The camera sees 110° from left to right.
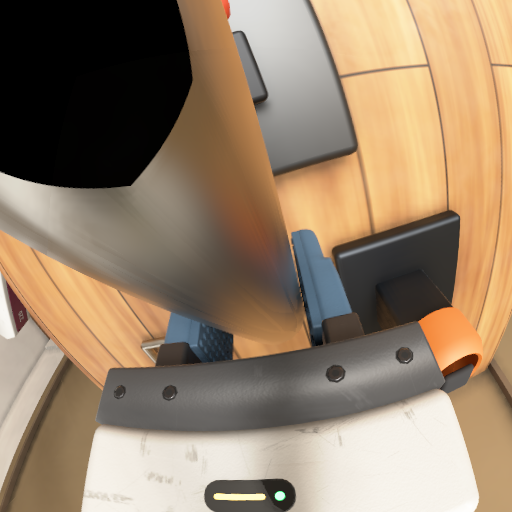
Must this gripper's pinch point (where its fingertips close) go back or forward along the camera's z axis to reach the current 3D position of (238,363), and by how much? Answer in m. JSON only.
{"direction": "back", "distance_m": 0.066}

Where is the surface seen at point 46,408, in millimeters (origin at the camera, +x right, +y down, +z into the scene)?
(-843, 614, 705)

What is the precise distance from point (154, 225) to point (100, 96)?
0.117 feet

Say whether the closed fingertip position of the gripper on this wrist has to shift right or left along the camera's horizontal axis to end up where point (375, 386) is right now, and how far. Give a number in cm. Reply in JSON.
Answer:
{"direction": "right", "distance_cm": 2.5}

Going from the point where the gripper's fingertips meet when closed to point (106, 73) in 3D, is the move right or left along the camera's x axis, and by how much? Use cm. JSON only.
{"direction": "left", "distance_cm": 2.8}

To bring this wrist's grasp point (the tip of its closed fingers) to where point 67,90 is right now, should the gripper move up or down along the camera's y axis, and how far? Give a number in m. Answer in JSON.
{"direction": "up", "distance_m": 0.035}

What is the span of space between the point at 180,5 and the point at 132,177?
4.8 cm

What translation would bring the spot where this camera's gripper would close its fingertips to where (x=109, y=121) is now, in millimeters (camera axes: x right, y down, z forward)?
(-30, -33, -90)

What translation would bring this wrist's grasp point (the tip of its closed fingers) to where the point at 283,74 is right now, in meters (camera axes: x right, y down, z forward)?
(0.016, -0.127, 0.016)

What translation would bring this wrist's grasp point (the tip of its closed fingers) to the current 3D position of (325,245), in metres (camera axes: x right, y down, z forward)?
(0.062, -0.017, 0.108)

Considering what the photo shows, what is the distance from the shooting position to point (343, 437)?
0.144 feet

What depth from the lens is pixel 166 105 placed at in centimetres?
4.4

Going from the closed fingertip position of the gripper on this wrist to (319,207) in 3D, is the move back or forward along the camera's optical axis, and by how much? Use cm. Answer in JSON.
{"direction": "forward", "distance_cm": 9.0}

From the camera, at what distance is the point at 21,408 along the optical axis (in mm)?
918

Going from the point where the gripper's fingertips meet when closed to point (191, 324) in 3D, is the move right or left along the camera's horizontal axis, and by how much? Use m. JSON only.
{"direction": "left", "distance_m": 0.024}

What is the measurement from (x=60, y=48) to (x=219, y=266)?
0.04 metres

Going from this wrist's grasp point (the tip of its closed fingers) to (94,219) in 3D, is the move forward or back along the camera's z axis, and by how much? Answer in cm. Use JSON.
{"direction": "back", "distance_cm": 11.3}

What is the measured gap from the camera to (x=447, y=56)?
0.473 ft

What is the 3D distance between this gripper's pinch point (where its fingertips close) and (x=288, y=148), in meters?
0.09

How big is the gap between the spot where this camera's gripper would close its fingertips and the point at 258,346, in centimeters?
20.2
